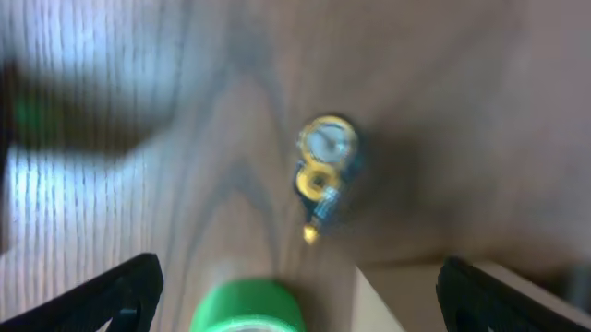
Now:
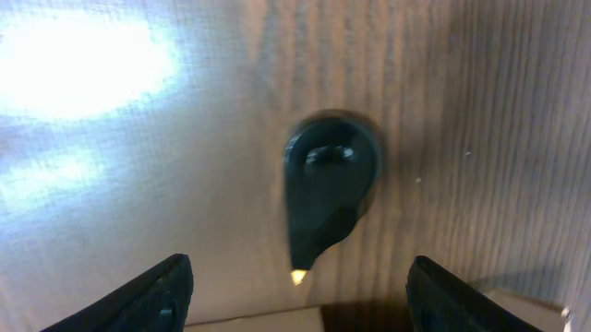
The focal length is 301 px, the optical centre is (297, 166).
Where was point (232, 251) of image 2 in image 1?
[468, 179]
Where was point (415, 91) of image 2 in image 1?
out of view
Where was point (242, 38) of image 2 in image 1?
[527, 45]
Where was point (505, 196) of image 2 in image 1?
out of view
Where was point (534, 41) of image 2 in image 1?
out of view
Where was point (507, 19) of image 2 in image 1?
out of view
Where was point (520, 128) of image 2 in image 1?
out of view
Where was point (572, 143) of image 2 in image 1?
out of view
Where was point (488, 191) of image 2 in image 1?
out of view
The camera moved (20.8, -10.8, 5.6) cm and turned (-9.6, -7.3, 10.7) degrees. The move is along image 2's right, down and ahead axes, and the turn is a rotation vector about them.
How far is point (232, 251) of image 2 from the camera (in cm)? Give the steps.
Match in image 1: (468, 179)
Lens distortion: small
Without the rotation = (468, 179) rotated by (9.6, 7.3, -10.7) degrees = (521, 88)
Shift in x = 521 - 232 = 289 px
Pixels from centre = 521 - 297 = 224 px
Depth = (focal length × move right - pixels from centre × move ahead) / shift = (301 × 20.8 - 224 × 5.6) / 289 = (6260.8 - 1254.4) / 289 = 5006.4 / 289 = 17.3 cm
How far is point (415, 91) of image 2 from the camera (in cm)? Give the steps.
Match in image 1: out of view, so can't triangulate
Depth ≈ 15.0 cm
